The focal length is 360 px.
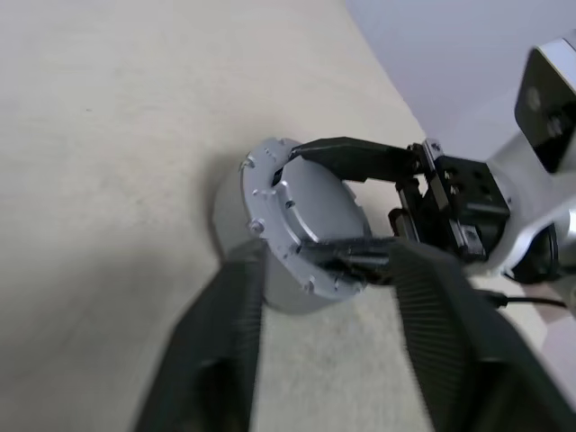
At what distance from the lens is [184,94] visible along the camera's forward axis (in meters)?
0.223

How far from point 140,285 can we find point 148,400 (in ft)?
0.293

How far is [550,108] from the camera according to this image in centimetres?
13.5

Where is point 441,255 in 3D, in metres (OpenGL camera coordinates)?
(0.036, -0.009, -0.083)

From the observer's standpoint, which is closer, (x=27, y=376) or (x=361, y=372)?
(x=27, y=376)

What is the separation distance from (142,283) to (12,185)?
6.1 centimetres

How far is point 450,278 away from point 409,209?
0.431ft

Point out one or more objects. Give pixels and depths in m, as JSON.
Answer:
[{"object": "motor housing", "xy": [310, 211], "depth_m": 0.165}]

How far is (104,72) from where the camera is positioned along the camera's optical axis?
0.624 ft

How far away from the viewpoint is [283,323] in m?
0.185

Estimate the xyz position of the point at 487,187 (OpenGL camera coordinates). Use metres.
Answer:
(0.096, 0.014, -0.170)

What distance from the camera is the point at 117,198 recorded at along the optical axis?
157mm

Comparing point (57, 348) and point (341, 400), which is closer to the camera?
point (57, 348)

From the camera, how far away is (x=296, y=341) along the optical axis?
0.186 metres

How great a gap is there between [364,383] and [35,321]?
0.540 ft

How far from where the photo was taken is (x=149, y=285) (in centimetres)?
14.7

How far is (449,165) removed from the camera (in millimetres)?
175

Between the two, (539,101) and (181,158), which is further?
(181,158)
